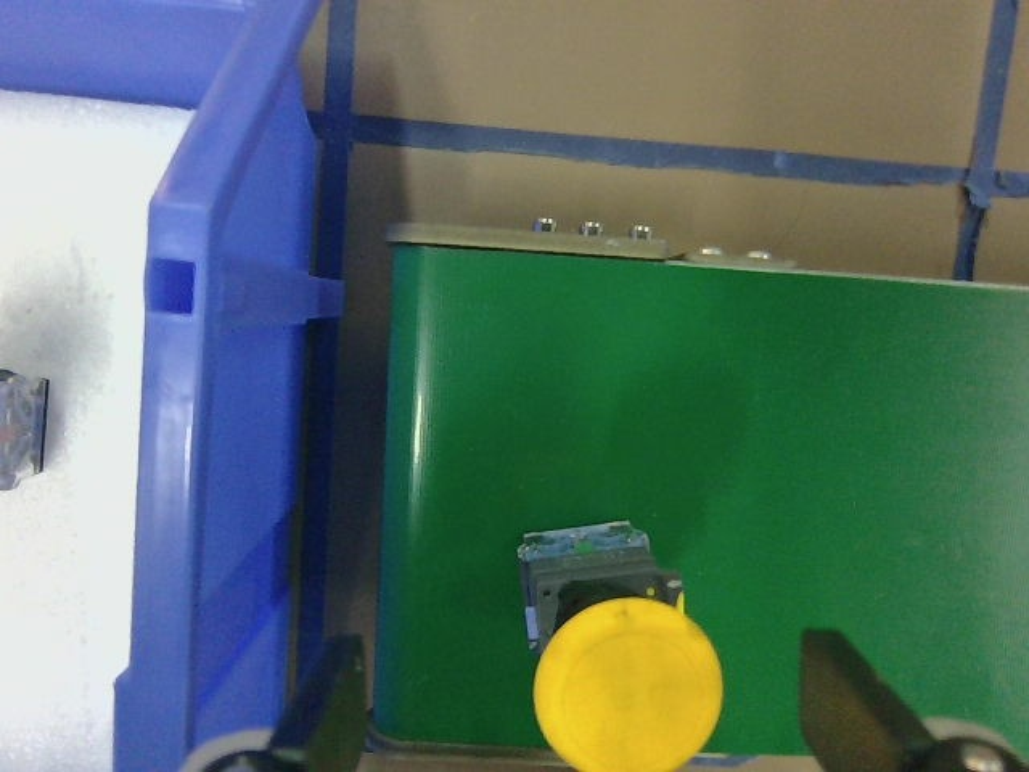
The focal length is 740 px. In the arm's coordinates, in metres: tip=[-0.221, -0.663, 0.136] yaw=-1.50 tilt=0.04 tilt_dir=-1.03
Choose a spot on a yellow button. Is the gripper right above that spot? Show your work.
Yellow button: pixel (623, 673)
Going straight down, the gripper lands at: (576, 655)
Offset right in the picture ≈ 0.010 m
Offset up in the picture ≈ -0.003 m
Picture right, in the arm's axes = (cos(yaw), sin(yaw)) = (cos(-1.50), sin(-1.50)) = (0.071, -0.997)
Picture up, in the arm's axes = (-sin(yaw), cos(yaw)) = (0.997, 0.071)
Move = offset right × picture right + offset up × picture up = 0.010 × (0.071, -0.997) + (-0.003) × (0.997, 0.071) = (-0.002, -0.010) m
Target = tip + move = (-0.221, -0.663) + (-0.002, -0.010) = (-0.223, -0.673) m
Length of the move = √((-0.002)² + (-0.010)²) = 0.010 m
Lined up (within 0.02 m)? 0.010 < 0.02, so yes
